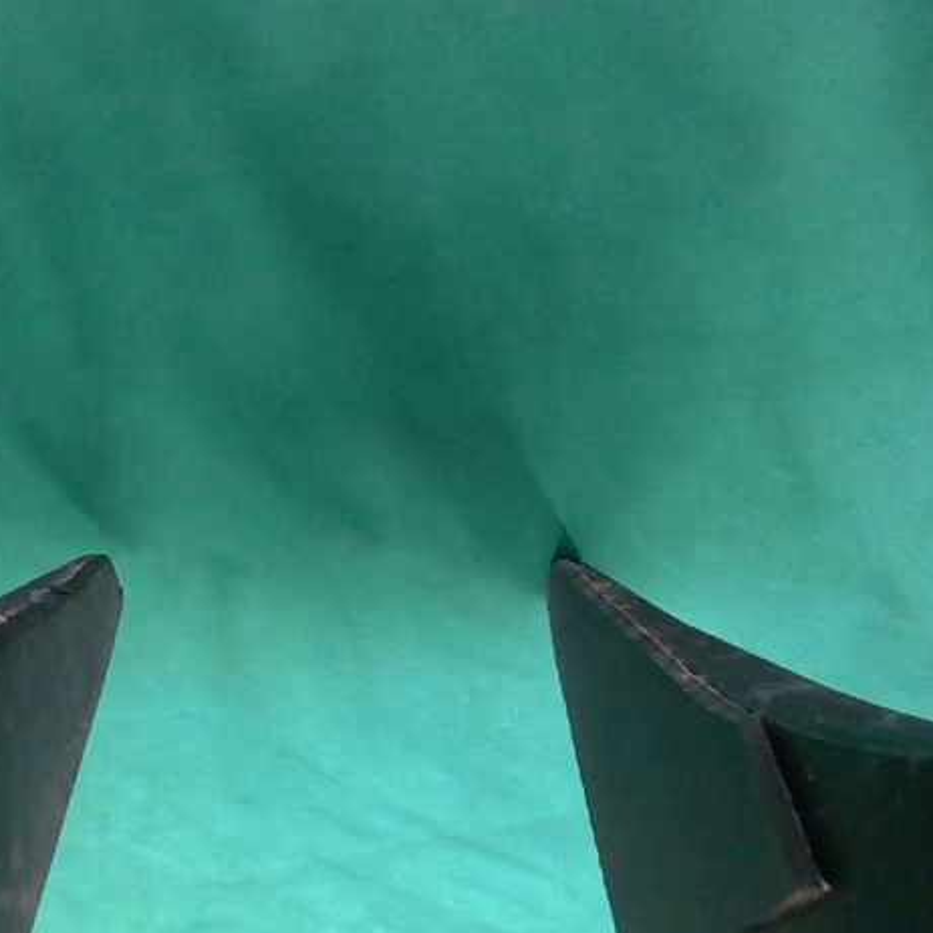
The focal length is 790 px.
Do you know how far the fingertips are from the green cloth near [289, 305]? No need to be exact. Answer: approximately 0.05m
